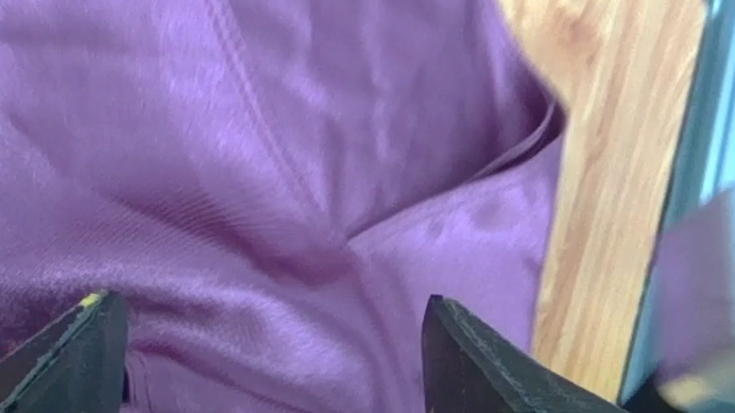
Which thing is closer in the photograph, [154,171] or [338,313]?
[154,171]

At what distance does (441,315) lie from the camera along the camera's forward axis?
13.6cm

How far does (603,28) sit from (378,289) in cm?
23.2

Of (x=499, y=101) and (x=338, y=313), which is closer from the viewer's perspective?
(x=338, y=313)

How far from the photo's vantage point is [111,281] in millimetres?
203

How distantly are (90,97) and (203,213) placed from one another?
0.144 feet

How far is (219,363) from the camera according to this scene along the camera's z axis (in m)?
0.226

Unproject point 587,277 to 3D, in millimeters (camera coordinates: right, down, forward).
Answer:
(97, 32, 398)

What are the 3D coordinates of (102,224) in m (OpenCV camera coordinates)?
(-0.064, 0.004, 0.203)

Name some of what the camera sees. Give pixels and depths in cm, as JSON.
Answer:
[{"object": "napkin", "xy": [273, 82], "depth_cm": 25.4}]

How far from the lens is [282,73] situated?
0.845 feet

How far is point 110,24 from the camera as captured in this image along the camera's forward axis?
21.0 centimetres

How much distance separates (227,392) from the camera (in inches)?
8.92

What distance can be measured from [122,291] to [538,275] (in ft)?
0.634

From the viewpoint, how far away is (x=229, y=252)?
0.767ft

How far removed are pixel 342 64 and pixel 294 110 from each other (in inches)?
1.19

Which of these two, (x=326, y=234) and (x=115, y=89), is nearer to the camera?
(x=115, y=89)

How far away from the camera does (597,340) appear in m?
0.398
